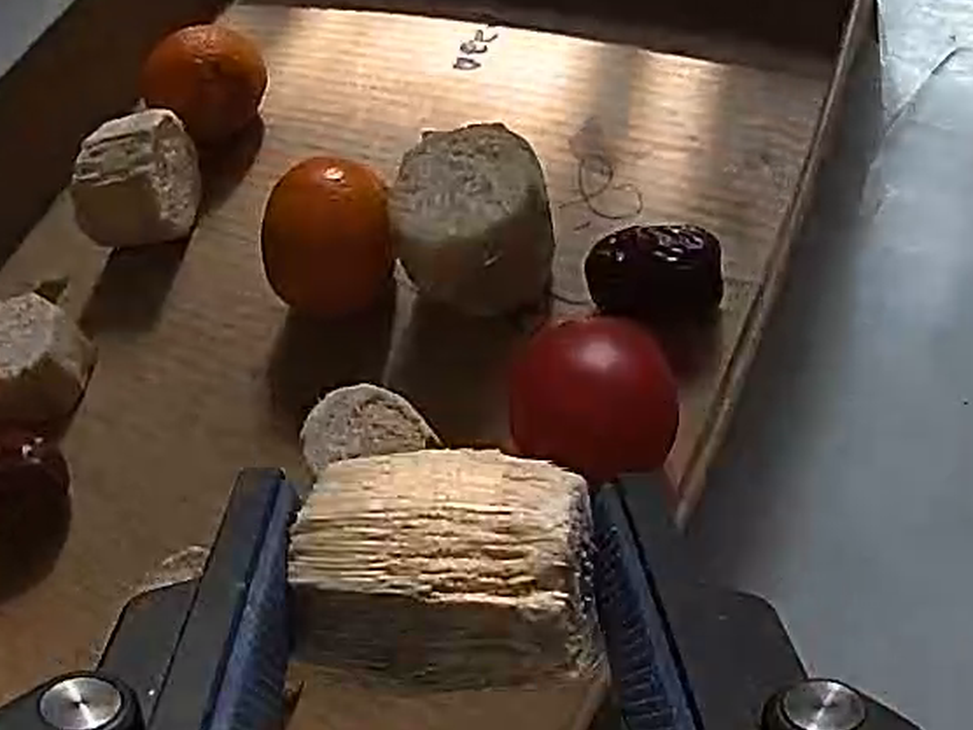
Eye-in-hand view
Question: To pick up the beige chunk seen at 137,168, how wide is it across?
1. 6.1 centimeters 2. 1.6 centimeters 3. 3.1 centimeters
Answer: 3

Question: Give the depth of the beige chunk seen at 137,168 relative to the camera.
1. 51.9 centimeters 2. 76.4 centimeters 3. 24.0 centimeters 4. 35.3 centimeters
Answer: 3

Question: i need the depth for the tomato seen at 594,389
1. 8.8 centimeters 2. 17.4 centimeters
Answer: 2

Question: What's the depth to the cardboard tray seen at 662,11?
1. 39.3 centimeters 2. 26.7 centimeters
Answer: 2

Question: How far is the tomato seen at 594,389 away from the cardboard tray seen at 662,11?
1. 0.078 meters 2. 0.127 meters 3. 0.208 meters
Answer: 2

